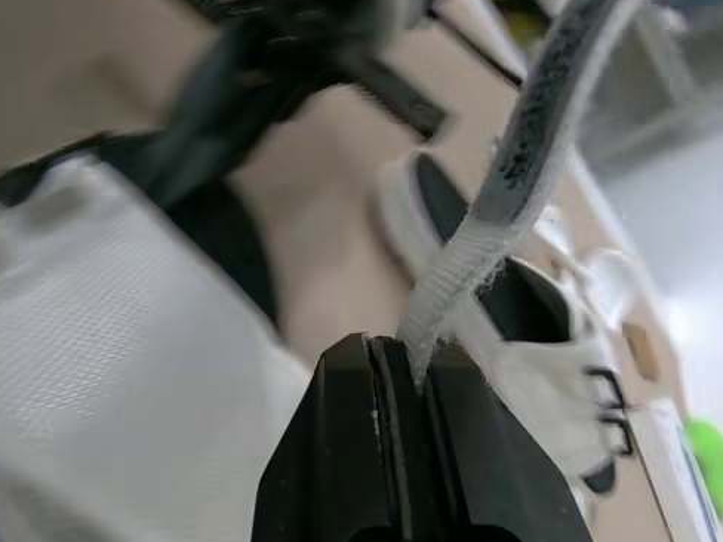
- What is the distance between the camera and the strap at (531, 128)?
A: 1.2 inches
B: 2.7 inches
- B: 2.7 inches
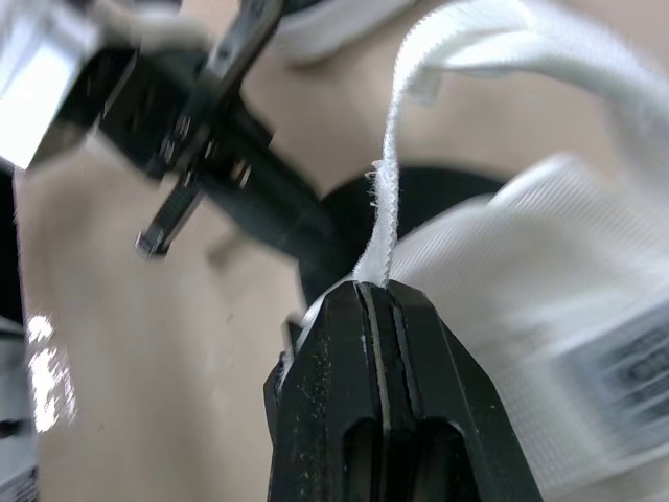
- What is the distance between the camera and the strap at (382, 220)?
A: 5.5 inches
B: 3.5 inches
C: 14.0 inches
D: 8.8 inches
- B: 3.5 inches
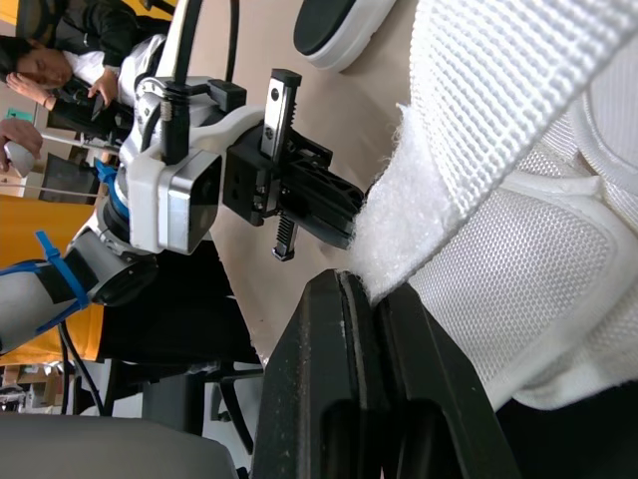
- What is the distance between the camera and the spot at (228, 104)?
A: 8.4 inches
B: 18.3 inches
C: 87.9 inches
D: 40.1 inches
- A: 8.4 inches
